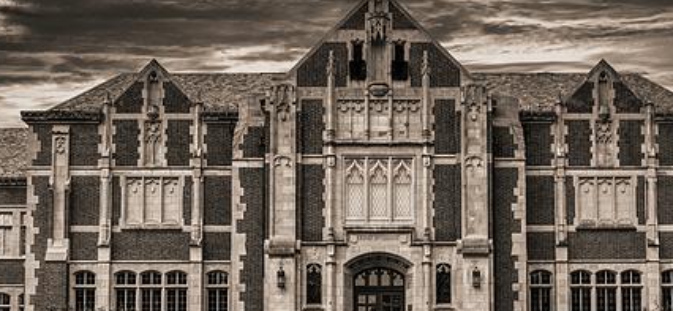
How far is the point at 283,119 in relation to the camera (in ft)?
181

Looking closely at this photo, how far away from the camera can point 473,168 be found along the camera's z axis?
55.1 meters

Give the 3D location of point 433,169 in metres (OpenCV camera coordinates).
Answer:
(3.21, 0.47, 55.27)

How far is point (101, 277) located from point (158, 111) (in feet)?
19.4

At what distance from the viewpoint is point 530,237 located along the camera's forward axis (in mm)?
56137

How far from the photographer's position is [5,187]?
60.1m

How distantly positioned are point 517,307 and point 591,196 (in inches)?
181

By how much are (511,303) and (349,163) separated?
279 inches

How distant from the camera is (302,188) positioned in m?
55.3

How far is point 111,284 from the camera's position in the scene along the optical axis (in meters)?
56.2

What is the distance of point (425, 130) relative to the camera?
5524cm

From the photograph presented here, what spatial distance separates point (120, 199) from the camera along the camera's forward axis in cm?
5666

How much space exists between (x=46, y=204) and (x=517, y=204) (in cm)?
1584

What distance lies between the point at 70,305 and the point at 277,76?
34.2 ft

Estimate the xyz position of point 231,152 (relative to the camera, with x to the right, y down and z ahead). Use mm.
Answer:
(-3561, -108, 56815)

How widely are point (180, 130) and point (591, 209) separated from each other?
14.1 metres

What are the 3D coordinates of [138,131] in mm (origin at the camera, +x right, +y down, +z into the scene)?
(-6702, -802, 56705)

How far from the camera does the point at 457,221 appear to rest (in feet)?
181
